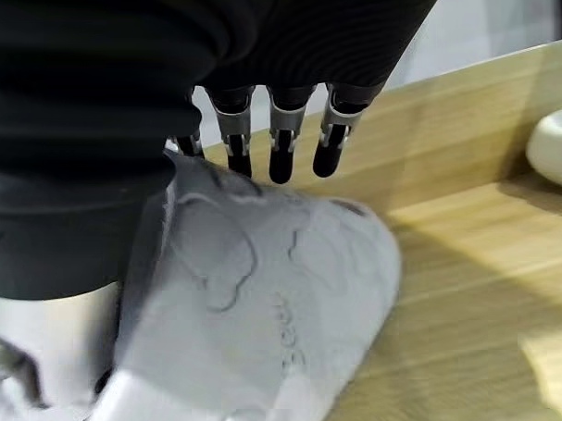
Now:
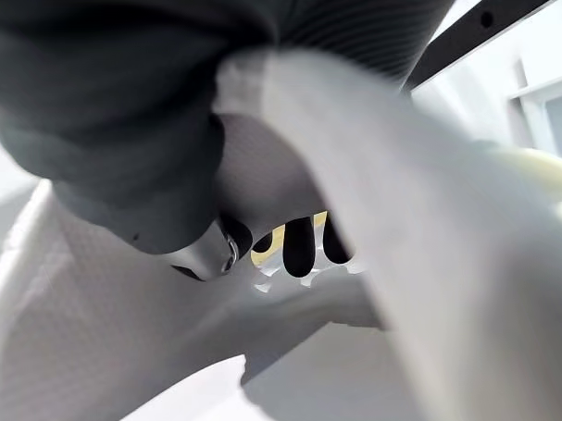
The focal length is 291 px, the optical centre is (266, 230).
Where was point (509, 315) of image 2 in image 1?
out of view
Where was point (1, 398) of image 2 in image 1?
out of view
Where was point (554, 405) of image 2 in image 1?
out of view
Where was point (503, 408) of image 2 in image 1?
out of view
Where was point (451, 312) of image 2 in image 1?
out of view
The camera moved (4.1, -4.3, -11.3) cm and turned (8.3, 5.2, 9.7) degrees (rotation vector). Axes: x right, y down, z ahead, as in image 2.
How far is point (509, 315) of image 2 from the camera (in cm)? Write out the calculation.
Match in image 1: out of view, so can't triangulate
Depth ≈ 4.8 cm
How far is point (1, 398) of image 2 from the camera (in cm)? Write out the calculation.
Match in image 1: out of view, so can't triangulate
Depth ≈ 7.8 cm
